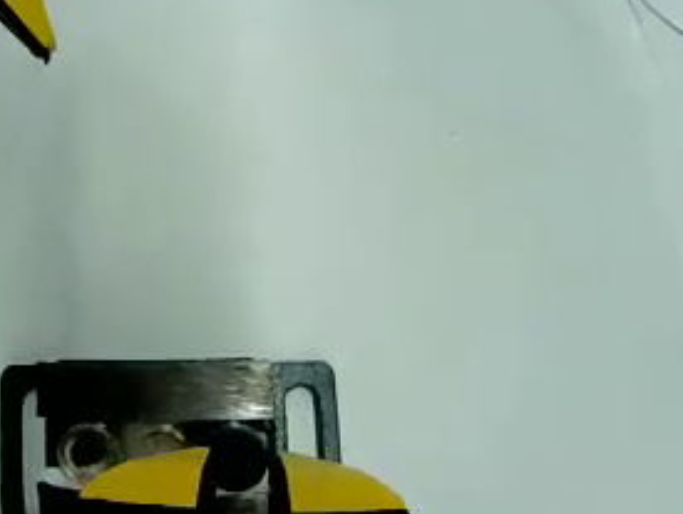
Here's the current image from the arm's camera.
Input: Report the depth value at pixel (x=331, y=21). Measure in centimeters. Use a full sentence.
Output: From where the picture was taken, pixel (x=331, y=21) is about 28.2 cm away.
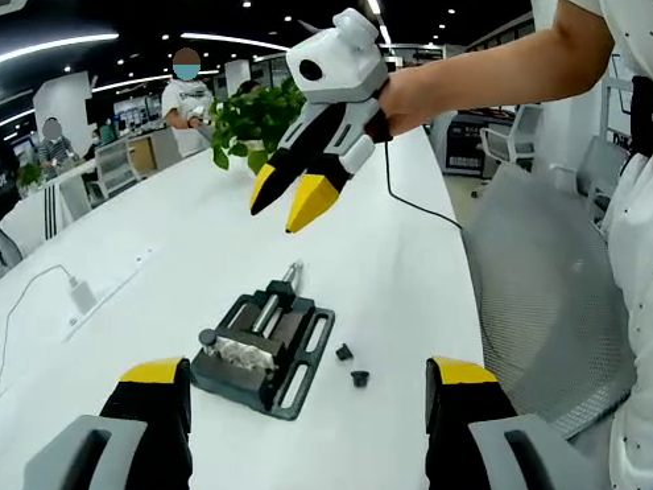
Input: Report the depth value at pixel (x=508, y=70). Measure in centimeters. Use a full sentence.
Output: From where the picture was taken, pixel (x=508, y=70) is about 19.7 cm away.
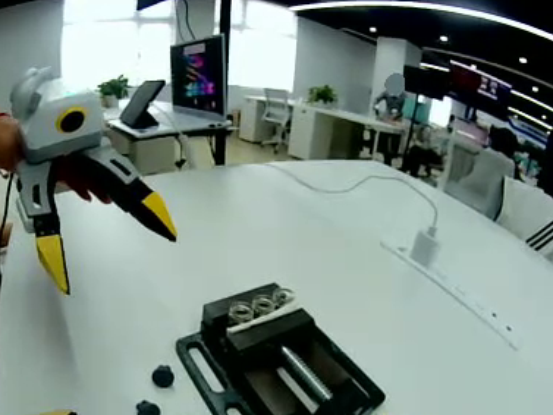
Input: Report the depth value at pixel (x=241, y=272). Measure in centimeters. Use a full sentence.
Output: From where the picture was taken, pixel (x=241, y=272) is about 38.1 cm away.
